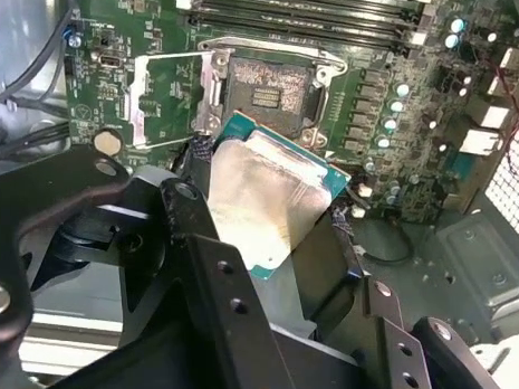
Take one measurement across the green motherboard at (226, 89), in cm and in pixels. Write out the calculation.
Real size ≈ 28.9 cm
Edge pixels: (68, 89), (479, 89)
Size in the image = 479 - 68 = 411 px
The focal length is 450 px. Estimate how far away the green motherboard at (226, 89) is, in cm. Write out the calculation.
Distance = focal length · real size / size in the image = 450 · 28.9 / 411 = 31.6 cm
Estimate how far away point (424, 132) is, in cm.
32.8
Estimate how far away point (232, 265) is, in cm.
8.9
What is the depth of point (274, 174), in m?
0.14
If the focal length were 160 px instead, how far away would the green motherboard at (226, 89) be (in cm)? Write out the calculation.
Distance = focal length · real size / size in the image = 160 · 28.9 / 411 = 11.3 cm
